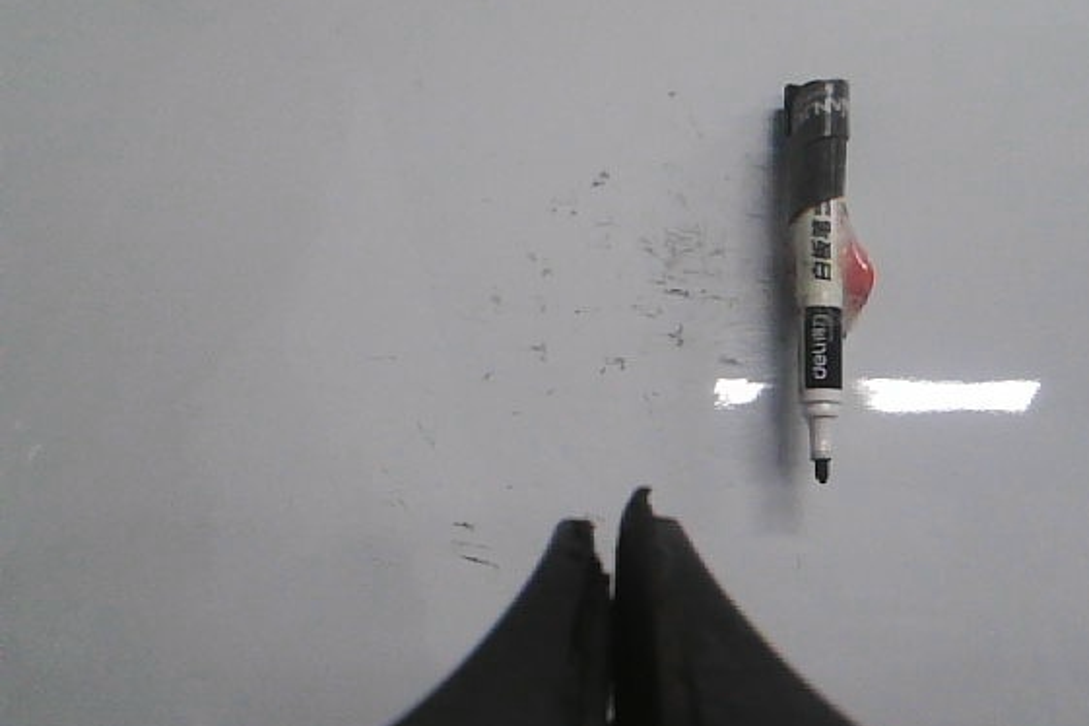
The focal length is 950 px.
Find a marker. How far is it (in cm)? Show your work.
Position in the image: (818, 107)
Edges: (815, 82), (825, 480)
Apparent size = sqrt((825 - 815)^2 + (480 - 82)^2) = 398 px
Physical size ≈ 13.6 cm
Distance = focal length * physical size / apparent size = 950 * 13.6 / 398 = 32.5 cm
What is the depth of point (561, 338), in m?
0.344
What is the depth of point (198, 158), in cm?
35.0
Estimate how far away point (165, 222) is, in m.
0.348
